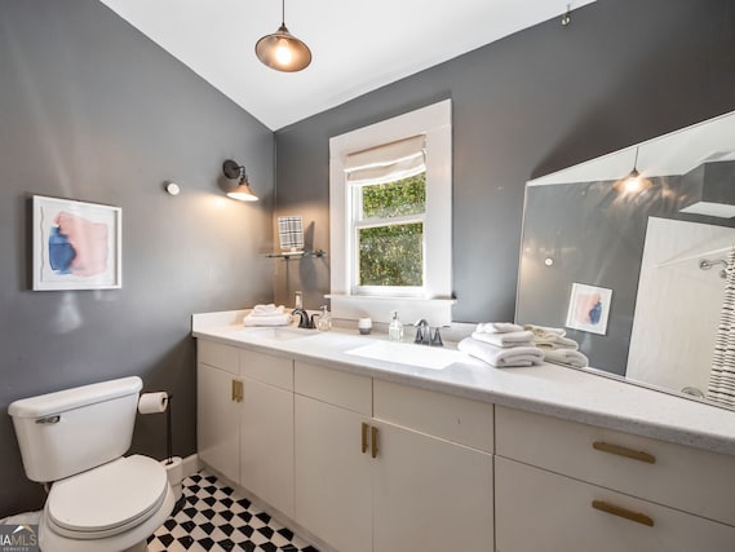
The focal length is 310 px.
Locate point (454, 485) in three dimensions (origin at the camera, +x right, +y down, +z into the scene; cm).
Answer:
(29, 71, 104)

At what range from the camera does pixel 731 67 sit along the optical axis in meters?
1.13

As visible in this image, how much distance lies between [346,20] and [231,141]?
1.20 m

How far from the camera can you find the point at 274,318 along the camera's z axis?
2196mm

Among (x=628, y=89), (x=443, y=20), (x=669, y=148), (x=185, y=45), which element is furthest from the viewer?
(x=185, y=45)

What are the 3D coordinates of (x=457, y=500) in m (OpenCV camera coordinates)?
(0.30, 0.75, 1.03)

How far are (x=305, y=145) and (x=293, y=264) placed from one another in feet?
3.11

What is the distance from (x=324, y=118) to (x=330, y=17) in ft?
2.50

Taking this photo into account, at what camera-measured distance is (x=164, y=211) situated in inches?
76.7

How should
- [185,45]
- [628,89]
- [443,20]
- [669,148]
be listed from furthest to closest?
[185,45] → [443,20] → [628,89] → [669,148]

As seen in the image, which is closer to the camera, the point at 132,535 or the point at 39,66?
the point at 132,535

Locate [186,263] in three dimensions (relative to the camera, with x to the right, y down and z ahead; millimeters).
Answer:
(-1198, -85, 2049)

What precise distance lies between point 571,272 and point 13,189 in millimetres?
2568

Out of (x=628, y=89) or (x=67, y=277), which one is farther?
(x=67, y=277)

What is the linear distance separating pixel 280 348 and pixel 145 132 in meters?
1.57

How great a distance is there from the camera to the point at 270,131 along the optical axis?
2.61 m

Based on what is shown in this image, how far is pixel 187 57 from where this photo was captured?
2.01 m

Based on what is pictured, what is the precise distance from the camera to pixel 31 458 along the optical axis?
134cm

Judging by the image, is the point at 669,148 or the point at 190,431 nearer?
the point at 669,148

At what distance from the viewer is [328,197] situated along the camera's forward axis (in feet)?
7.56

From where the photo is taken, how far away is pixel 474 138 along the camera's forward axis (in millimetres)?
1683

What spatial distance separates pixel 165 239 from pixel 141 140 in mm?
602

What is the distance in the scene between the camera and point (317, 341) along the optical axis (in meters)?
1.73
